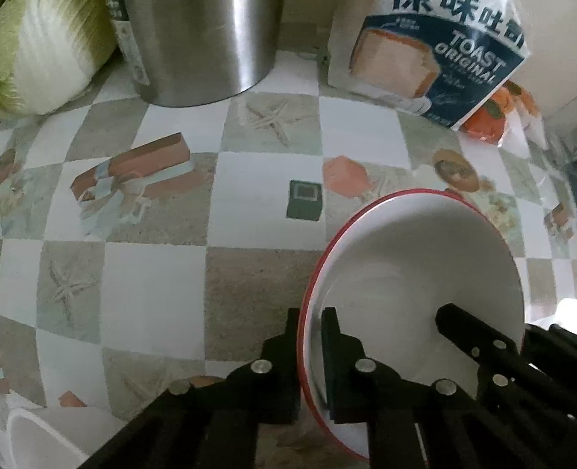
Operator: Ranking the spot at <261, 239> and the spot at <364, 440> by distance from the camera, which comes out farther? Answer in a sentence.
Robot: The farther one is the spot at <261, 239>.
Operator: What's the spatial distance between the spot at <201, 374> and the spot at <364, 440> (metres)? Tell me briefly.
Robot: 0.090 m or so.
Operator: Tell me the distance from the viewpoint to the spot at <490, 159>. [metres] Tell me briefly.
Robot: 0.195 m, roughly.
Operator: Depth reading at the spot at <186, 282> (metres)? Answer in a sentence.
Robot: The camera is 0.134 m from the spot at <186, 282>.
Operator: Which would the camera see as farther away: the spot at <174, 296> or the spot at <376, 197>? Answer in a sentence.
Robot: The spot at <376, 197> is the more distant one.
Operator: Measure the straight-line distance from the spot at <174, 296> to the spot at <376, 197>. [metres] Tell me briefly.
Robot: Close to 0.136 m.
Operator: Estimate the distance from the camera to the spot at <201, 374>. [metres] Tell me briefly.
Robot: 0.121 m or so.
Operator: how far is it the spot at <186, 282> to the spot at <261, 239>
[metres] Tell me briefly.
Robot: Just about 0.048 m.
